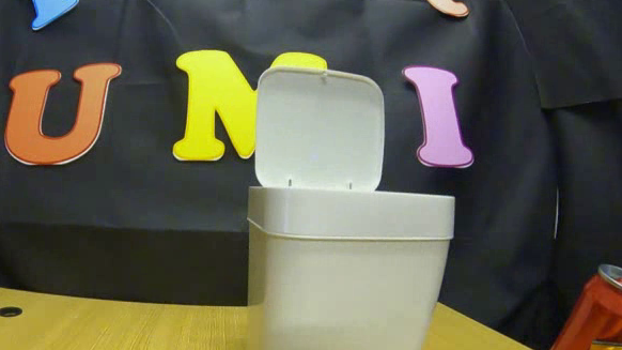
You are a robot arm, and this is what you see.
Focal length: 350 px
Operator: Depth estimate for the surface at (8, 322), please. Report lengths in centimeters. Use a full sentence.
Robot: Relative to the camera, the surface at (8, 322) sits at a depth of 34.5cm.
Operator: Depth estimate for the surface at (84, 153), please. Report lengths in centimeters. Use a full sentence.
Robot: Relative to the camera, the surface at (84, 153) sits at a depth of 56.9cm.
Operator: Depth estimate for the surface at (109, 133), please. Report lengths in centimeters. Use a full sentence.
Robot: Relative to the camera, the surface at (109, 133) sits at a depth of 59.2cm.
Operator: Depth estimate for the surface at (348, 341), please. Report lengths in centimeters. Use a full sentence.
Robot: Relative to the camera, the surface at (348, 341) sits at a depth of 25.2cm.
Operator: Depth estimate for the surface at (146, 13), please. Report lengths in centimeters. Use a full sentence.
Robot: Relative to the camera, the surface at (146, 13) sits at a depth of 66.4cm.
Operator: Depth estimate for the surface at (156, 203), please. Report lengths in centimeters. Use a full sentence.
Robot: Relative to the camera, the surface at (156, 203) sits at a depth of 59.4cm.
